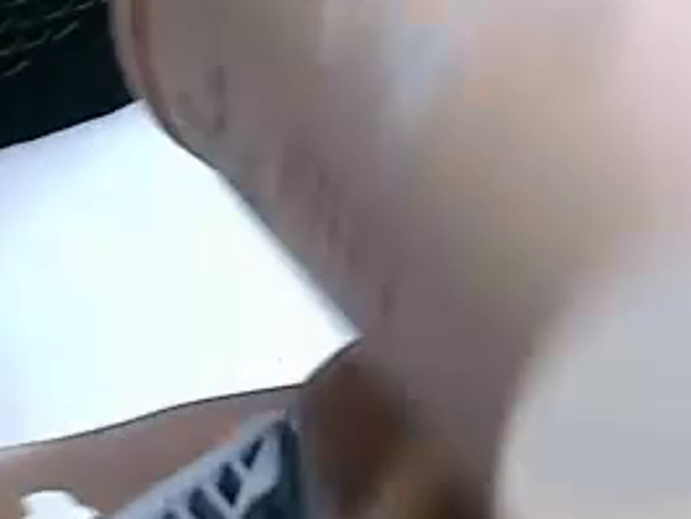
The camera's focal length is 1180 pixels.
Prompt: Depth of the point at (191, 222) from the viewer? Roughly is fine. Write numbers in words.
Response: three hundred seventeen millimetres

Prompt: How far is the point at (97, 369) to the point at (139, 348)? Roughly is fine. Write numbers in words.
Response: twelve millimetres

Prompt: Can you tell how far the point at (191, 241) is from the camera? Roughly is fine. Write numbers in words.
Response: three hundred fifteen millimetres

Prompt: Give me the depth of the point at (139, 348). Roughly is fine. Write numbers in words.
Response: three hundred three millimetres

